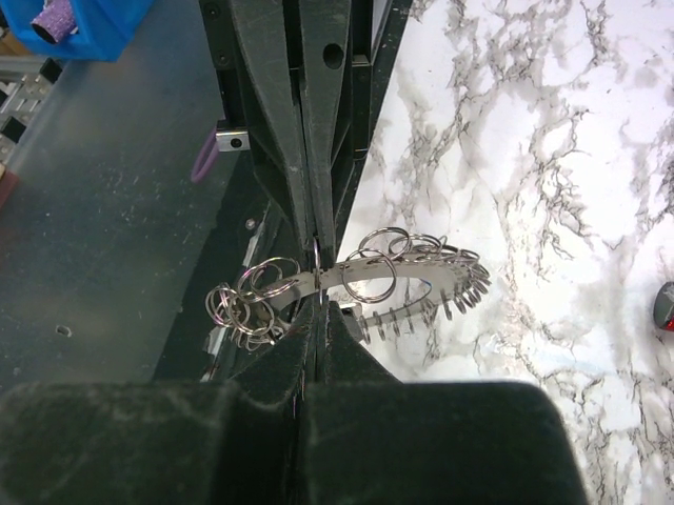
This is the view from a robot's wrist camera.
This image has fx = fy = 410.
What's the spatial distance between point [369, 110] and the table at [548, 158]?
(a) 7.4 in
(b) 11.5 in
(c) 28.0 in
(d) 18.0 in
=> (b) 11.5 in
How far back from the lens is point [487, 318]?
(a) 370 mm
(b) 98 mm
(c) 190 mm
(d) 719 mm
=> (a) 370 mm
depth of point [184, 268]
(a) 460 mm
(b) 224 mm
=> (a) 460 mm
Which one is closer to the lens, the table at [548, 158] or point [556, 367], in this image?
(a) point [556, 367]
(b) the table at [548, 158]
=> (a) point [556, 367]
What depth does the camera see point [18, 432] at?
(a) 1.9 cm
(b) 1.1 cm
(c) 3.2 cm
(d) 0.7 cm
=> (c) 3.2 cm
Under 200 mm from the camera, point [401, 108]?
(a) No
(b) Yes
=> (a) No
